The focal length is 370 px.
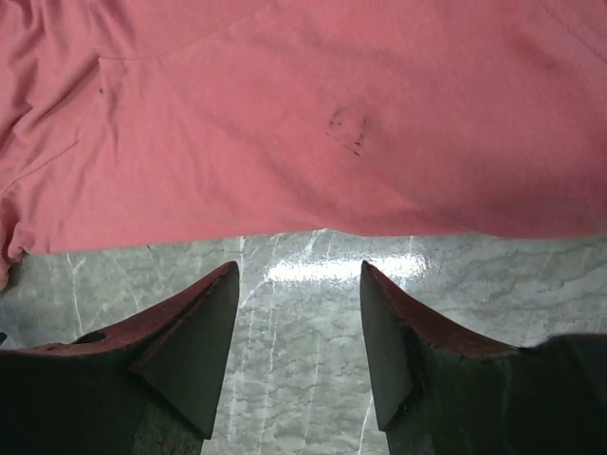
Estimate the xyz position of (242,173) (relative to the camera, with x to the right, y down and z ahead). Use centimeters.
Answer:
(-4.3, -3.2, 23.3)

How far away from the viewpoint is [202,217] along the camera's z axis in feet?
0.841

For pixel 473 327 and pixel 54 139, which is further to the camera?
pixel 54 139

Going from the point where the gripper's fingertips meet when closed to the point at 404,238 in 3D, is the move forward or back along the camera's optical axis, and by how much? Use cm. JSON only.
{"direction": "forward", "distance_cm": 5.1}

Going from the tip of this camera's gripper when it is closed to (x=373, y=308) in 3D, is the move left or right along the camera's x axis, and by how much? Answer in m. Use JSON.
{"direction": "right", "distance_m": 0.024}

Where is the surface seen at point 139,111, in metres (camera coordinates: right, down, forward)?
(-0.118, -0.078, 0.254)

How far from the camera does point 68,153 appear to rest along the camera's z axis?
29.9 cm

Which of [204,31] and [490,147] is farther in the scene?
[204,31]

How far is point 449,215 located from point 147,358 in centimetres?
15.8

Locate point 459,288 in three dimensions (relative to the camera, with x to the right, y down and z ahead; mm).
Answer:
(78, 33, 195)

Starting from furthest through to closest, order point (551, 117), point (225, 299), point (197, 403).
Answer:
point (551, 117) > point (225, 299) > point (197, 403)

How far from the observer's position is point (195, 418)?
97 millimetres

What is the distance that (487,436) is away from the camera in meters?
0.048

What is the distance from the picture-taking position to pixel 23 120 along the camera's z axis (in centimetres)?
31.3

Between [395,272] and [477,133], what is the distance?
83 mm

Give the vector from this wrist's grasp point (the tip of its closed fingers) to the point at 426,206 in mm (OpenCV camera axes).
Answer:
(64, -28, 41)

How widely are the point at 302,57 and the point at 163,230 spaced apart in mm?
161

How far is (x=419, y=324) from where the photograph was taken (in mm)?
85

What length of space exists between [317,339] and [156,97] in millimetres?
191

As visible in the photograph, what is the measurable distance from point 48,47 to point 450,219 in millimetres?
308

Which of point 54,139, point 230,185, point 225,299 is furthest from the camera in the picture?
point 54,139

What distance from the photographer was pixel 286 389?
26.7 cm

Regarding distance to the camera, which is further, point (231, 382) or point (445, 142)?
point (231, 382)

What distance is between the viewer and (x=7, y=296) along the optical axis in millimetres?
410

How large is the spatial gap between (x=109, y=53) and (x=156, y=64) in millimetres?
44

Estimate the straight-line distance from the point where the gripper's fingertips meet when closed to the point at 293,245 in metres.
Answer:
0.082

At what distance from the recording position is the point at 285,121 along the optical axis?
21.1 cm
